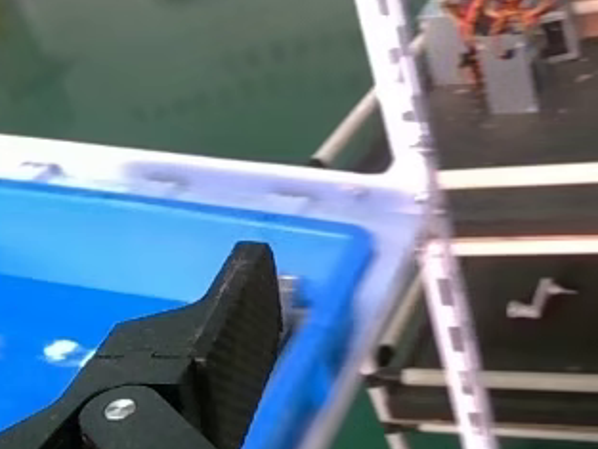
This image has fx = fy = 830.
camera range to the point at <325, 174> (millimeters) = 659
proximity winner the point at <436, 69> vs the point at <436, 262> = point at <436, 262>
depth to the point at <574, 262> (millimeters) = 1552
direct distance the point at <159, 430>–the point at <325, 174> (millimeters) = 557
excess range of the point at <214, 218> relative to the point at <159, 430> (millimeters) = 421
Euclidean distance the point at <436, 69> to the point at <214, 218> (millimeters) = 1108
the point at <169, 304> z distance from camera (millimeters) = 574
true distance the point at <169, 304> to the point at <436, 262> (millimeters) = 191
